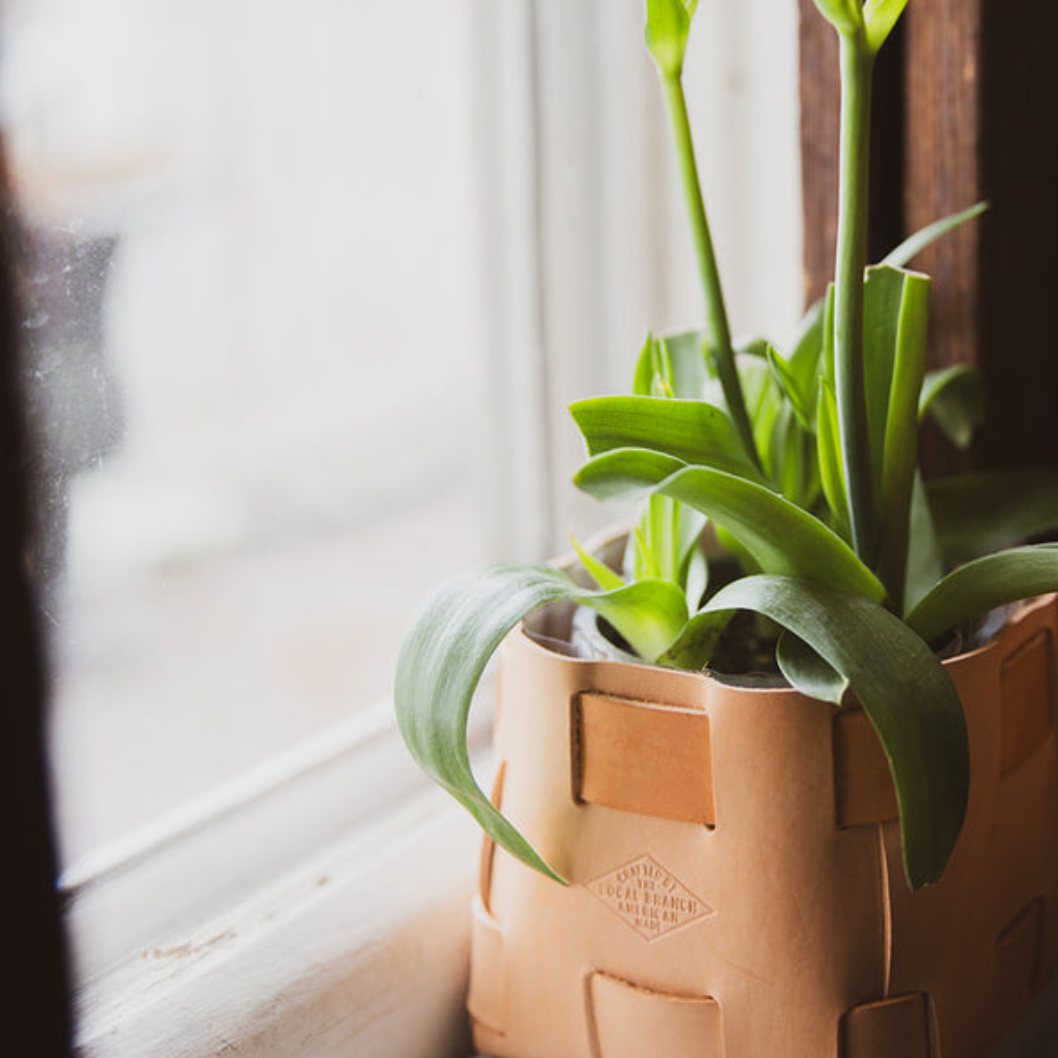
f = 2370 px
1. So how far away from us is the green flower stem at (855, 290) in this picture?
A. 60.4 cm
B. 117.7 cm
A.
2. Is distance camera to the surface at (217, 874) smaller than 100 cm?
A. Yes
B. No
A.
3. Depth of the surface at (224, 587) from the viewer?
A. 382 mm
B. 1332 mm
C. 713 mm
C.
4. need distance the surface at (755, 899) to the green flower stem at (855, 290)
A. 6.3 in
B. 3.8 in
A.
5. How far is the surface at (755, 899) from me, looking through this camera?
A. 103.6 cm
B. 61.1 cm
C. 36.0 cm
B.
